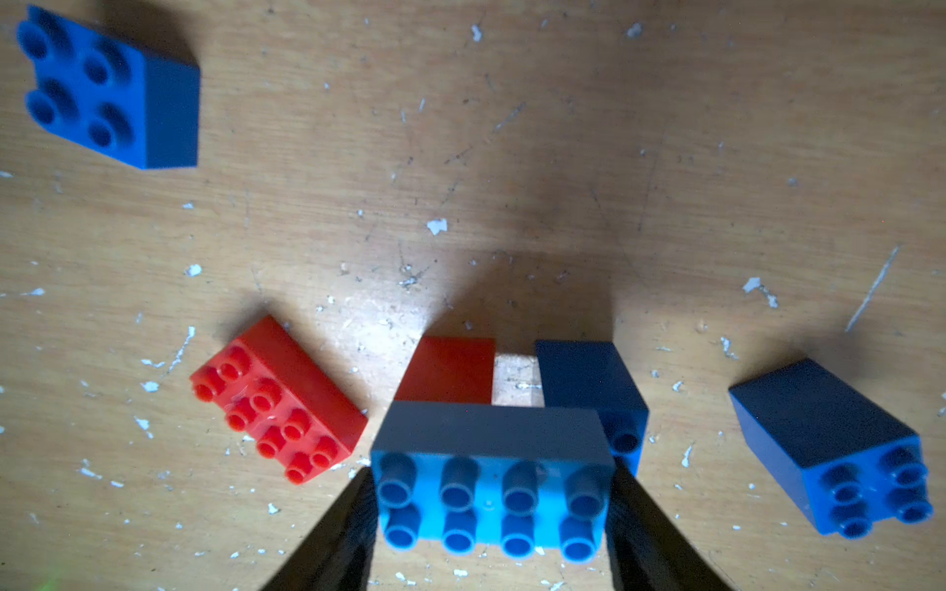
In pixel coordinates, is x of the light blue long studded brick located at (484, 475) minus x of the dark blue square leg brick located at (116, 99) negative or positive? Answer: positive
At a constant speed, which of the red-orange square brick located at (281, 401) or the light blue long studded brick located at (484, 475) would the camera reach later if heading straight for it? Answer: the red-orange square brick
Scanning the photo from top to bottom, do you reach the dark blue square leg brick located at (116, 99) after the light blue long studded brick located at (484, 475)? Answer: no
Sweeping your eyes across the image from right to left, which do you reach first, the dark blue square leg brick located at (116, 99) or the light blue long studded brick located at (484, 475)? Answer: the light blue long studded brick
With a gradient filter shading the upper part of the frame, which of the light blue long studded brick located at (484, 475) or the dark blue square leg brick located at (116, 99) receives heavier shading? Answer: the dark blue square leg brick
